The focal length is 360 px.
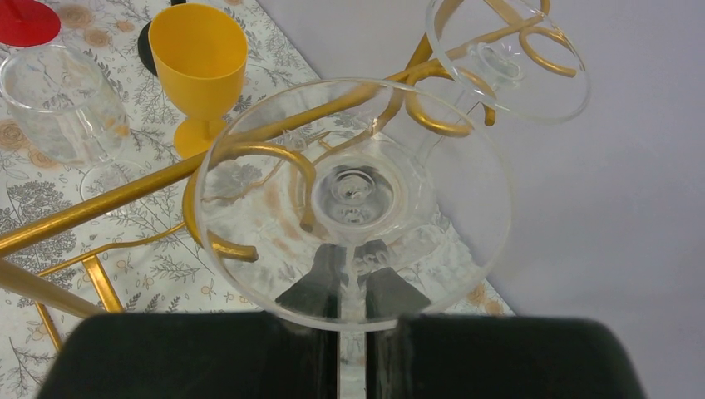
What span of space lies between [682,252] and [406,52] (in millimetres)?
334

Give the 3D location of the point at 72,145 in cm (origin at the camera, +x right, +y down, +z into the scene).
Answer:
(-21.7, -4.5, 27.3)

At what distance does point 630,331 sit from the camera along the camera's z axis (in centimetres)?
39.3

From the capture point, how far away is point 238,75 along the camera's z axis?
12.69 inches

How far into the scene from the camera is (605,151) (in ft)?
1.037

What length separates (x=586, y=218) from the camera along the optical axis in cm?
36.2

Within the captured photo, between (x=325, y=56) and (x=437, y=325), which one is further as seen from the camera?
(x=325, y=56)

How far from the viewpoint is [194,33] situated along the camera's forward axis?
1.127 feet

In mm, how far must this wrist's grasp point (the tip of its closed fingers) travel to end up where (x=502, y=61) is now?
101

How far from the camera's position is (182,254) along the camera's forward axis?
0.395m

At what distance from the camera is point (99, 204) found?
143 mm

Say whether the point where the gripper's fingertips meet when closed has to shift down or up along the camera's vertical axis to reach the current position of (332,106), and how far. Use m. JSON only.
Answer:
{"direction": "up", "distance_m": 0.058}

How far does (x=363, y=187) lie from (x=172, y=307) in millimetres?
321

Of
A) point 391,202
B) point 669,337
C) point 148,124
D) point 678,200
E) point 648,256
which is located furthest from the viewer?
point 148,124

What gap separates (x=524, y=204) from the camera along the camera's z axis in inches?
16.14

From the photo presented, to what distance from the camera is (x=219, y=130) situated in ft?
1.522

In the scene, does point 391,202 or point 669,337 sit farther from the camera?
point 669,337

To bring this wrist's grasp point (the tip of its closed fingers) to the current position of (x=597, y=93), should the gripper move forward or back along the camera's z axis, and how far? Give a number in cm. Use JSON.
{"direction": "forward", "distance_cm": 14.7}

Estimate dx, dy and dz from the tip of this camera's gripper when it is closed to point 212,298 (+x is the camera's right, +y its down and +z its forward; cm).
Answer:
(-15.5, 8.5, 23.8)

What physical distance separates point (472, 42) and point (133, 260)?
385 millimetres

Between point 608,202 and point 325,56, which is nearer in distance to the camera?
point 608,202

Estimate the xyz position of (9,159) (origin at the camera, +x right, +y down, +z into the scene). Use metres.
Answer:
(-0.365, -0.047, 0.375)

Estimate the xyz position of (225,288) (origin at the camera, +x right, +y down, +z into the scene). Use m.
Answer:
(-0.144, 0.094, 0.397)

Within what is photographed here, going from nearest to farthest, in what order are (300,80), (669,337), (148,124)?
1. (669,337)
2. (148,124)
3. (300,80)

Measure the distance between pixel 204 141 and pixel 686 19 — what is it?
0.464m

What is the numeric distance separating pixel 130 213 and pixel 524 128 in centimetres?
42.9

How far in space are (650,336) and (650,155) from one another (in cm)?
21.2
